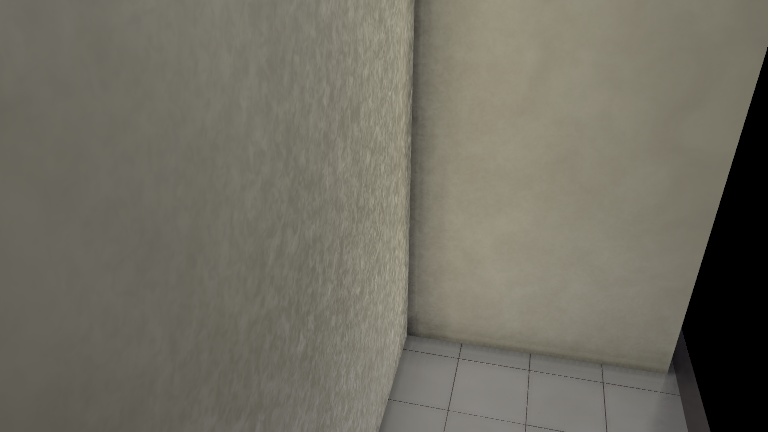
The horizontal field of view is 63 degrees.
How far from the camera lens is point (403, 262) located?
3.340 m

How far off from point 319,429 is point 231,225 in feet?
3.471

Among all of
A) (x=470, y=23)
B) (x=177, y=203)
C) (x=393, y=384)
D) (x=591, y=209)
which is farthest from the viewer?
(x=393, y=384)

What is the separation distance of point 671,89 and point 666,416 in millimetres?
1683

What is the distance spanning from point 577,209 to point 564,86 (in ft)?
2.111

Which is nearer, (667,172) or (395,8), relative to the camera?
(395,8)

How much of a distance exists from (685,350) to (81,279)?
144.43 inches

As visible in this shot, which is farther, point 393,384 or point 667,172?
point 393,384

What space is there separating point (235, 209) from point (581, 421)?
2.619 m

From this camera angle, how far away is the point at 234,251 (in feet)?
4.022

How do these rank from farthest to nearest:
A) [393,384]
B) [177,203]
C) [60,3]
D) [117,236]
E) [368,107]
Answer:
[393,384] > [368,107] > [177,203] > [117,236] > [60,3]

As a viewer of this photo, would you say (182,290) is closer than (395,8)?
Yes

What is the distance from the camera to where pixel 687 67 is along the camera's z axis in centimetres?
268.9

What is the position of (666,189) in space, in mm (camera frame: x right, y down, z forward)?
(1346, -126, 2977)

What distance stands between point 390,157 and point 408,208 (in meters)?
0.677

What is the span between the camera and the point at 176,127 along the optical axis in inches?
38.06

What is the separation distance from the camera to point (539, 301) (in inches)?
136.00

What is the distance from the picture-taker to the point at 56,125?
715 millimetres

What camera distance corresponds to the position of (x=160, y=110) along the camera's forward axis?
3.013 feet

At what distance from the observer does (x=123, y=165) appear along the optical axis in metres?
0.846

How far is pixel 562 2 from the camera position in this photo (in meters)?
2.673

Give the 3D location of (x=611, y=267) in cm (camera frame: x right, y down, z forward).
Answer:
(118.3, 26.8, 325.0)

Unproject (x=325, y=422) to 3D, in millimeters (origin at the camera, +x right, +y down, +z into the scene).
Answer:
(-195, 687, 2080)
